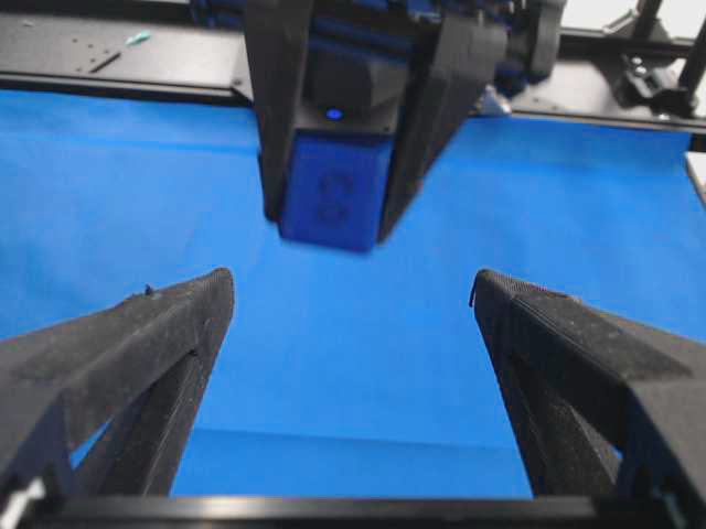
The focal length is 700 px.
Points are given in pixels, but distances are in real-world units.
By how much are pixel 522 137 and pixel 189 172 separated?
0.292m

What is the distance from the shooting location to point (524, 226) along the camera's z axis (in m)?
0.564

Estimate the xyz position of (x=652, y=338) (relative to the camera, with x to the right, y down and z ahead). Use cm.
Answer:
(4.9, 1.2, 11.0)

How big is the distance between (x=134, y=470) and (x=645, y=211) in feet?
1.813

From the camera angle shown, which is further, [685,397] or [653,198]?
[653,198]

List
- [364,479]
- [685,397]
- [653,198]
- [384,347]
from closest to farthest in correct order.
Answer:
[685,397] < [364,479] < [384,347] < [653,198]

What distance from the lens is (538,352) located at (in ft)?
0.406

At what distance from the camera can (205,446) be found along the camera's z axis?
413 millimetres

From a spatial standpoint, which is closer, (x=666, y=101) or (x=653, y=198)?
(x=653, y=198)

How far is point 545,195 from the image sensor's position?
59.2 cm

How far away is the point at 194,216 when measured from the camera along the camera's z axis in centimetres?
54.5

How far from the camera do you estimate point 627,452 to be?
91mm

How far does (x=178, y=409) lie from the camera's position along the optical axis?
135mm

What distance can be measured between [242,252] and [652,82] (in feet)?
1.549

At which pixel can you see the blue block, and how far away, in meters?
(333, 198), 0.210 meters

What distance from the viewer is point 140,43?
0.719 metres

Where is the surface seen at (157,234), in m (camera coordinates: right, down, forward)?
(-0.139, -0.019, 0.530)

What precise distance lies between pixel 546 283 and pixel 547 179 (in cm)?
12.3
